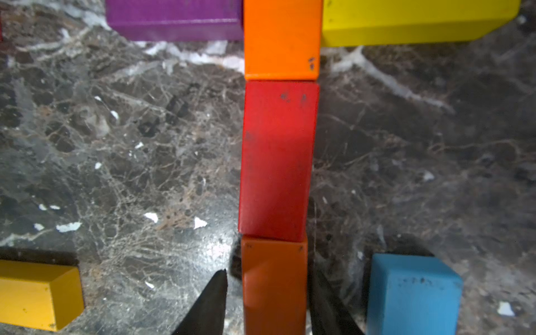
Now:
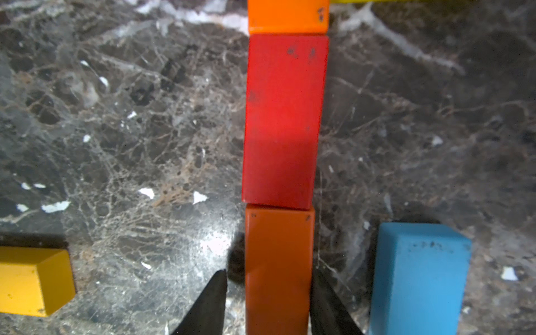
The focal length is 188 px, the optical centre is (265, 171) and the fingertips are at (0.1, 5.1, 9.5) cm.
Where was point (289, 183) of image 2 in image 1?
[283, 217]
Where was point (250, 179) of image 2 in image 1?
[246, 212]
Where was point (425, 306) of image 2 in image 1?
out of view
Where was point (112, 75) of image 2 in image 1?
[122, 109]
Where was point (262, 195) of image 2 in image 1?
[257, 227]
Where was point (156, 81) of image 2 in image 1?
[161, 115]
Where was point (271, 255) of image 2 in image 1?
[265, 284]
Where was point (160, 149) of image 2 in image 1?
[164, 177]
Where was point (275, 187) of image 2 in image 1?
[269, 219]
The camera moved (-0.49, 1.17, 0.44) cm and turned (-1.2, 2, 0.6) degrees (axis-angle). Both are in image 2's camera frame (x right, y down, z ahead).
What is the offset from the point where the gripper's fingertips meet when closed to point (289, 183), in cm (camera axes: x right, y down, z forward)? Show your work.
Same point in image 1: (283, 217)
Lens distortion: small, but non-square pixels can throw off triangulation
Depth by eye: about 7.5 cm
Right of the camera = (x - centre x) * depth / focal length = (289 - 265) * 7.5 / 188 = 1.0 cm
Down from the camera = (y - centre y) * depth / focal length = (183 - 171) * 7.5 / 188 = 0.5 cm
From the fingertips = (right, down, depth) - fingertips = (1.0, 0.5, 7.5) - (0.1, 5.1, 9.5) = (0.9, -4.6, -2.0) cm
Between the fingers? no
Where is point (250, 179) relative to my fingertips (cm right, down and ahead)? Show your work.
Same point in image 1: (246, 212)
Lens distortion: small, but non-square pixels can throw off triangulation
Depth by eye: about 7.7 cm
Right of the camera = (x - centre x) * depth / focal length = (250 - 265) * 7.7 / 188 = -0.6 cm
Down from the camera = (y - centre y) * depth / focal length = (179 - 171) * 7.7 / 188 = 0.3 cm
From the fingertips = (right, down, depth) - fingertips = (-0.6, 0.3, 7.7) - (0.1, 5.1, 9.5) = (-0.7, -4.8, -1.8) cm
Between the fingers? no
